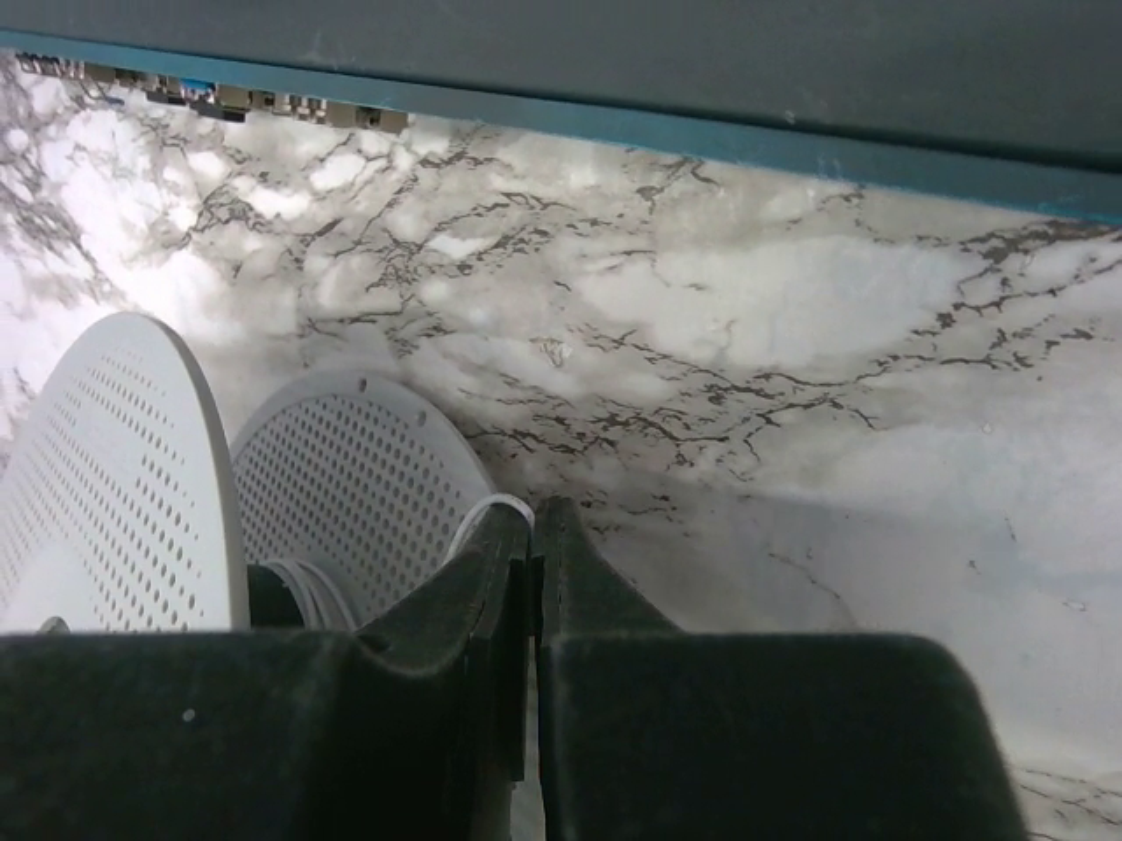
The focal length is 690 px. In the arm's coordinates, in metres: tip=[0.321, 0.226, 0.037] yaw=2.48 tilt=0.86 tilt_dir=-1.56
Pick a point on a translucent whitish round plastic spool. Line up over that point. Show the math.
Translucent whitish round plastic spool: pixel (356, 480)
Going straight down, the gripper lands at: (597, 486)
Error right in the picture ~ -0.079 m
Error up in the picture ~ -0.011 m
Picture right, in the arm's axes = (cos(yaw), sin(yaw)) = (cos(2.48), sin(2.48)) = (-0.789, 0.614)
Picture up, in the arm's axes = (-sin(yaw), cos(yaw)) = (-0.614, -0.789)
Move = error right * picture right + error up * picture up = -0.079 * (-0.789, 0.614) + (-0.011) * (-0.614, -0.789) = (0.069, -0.040) m
Target = tip + move = (0.321, 0.226) + (0.069, -0.040) = (0.390, 0.186) m
Length of the move = sqrt(0.069**2 + (-0.040)**2) = 0.080 m
Lined up before moving (within 0.02 m)? 0.080 >= 0.02, so no
